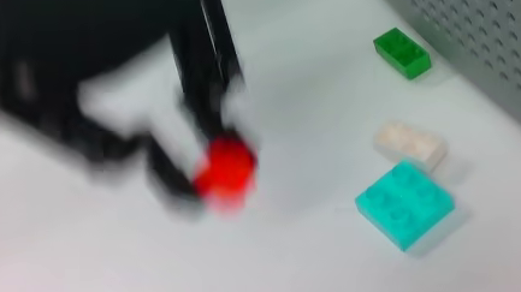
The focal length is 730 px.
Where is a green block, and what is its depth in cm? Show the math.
Pixel: (402, 53)
Opposite edges: (392, 65), (414, 41)
Span in the image = √((414 − 392)² + (65 − 41)²) = 33 px
Actual span ≈ 1.8 cm
Depth = focal length × actual span ÷ span in the image = 730 × 1.8 ÷ 33 = 39.8 cm
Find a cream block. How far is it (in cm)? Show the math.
Pixel: (410, 144)
Opposite edges: (374, 134), (444, 157)
Span in the image = √((444 − 374)² + (157 − 134)²) = 74 px
Actual span ≈ 3.6 cm
Depth = focal length × actual span ÷ span in the image = 730 × 3.6 ÷ 74 = 35.5 cm
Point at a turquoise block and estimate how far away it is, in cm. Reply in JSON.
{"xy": [404, 201], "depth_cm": 32.3}
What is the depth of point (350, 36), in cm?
43.0
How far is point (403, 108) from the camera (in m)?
0.375
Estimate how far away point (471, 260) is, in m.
0.302
